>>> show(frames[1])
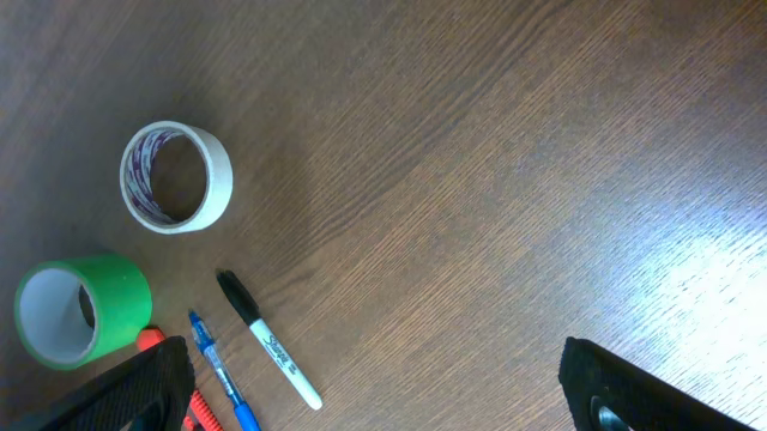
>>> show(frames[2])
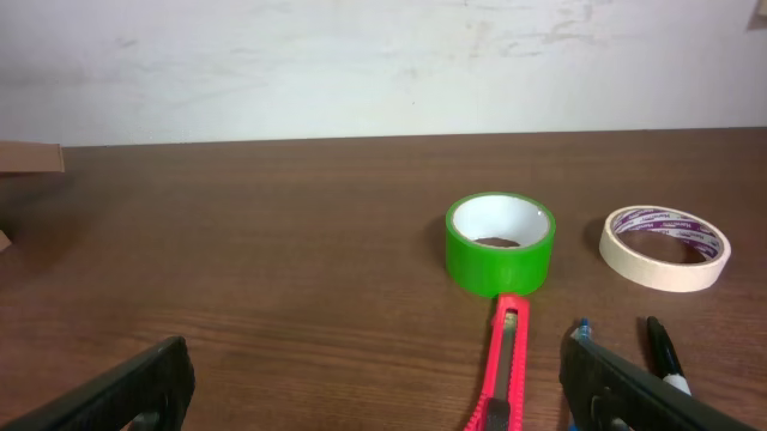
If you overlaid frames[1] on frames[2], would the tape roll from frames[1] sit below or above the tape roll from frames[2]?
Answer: above
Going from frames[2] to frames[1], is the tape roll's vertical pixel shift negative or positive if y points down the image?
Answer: negative
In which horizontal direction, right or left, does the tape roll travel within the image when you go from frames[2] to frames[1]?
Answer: left
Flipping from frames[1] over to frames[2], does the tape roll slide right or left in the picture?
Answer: right
